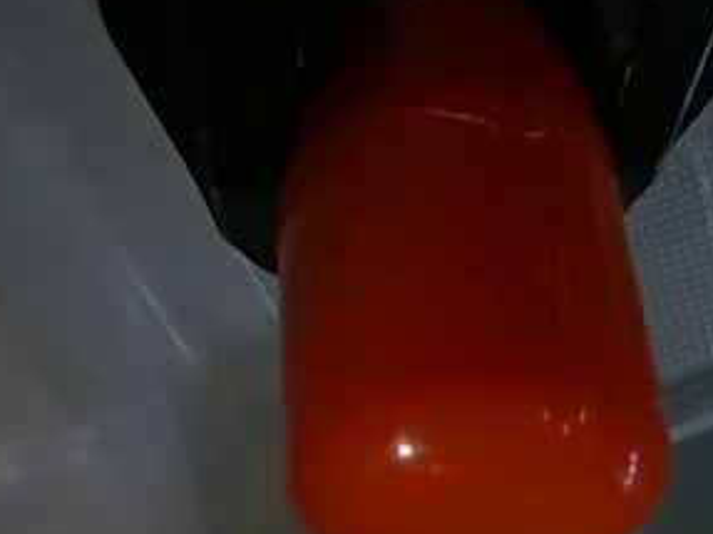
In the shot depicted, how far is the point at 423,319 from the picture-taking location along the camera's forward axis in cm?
6.1

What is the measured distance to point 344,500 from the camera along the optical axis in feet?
0.201

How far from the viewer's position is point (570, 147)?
66mm

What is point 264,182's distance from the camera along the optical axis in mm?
79

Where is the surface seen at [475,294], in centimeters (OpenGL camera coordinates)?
(0.7, -0.2, -6.1)

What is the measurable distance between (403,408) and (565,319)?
0.011 meters

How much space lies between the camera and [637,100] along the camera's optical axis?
0.248 ft

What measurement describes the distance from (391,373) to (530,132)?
1.8 centimetres

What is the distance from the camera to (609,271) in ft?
0.209

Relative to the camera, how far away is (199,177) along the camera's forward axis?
7.8 cm

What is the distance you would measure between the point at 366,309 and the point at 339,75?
0.019 metres

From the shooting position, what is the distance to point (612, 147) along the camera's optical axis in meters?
0.078

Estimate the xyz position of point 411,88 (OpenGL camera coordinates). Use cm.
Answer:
(0.4, 1.2, -6.7)

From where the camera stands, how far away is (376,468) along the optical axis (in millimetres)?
60

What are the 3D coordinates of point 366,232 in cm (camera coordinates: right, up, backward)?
(0.1, 0.2, -6.5)
